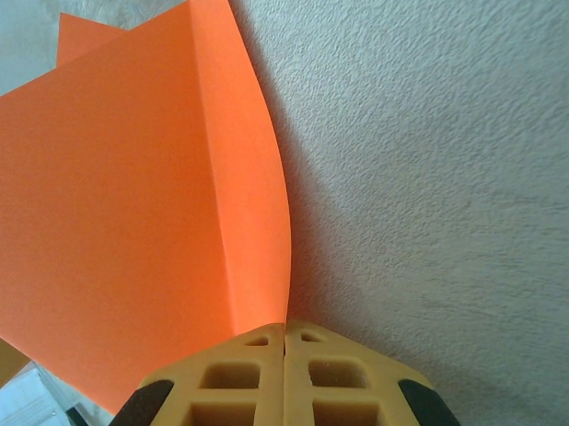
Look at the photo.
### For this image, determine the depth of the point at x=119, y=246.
10.1 cm.

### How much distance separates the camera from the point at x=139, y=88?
9.2 cm.

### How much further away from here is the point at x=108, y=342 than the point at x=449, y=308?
3.4 cm.

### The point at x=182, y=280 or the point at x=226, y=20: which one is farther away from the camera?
The point at x=182, y=280.

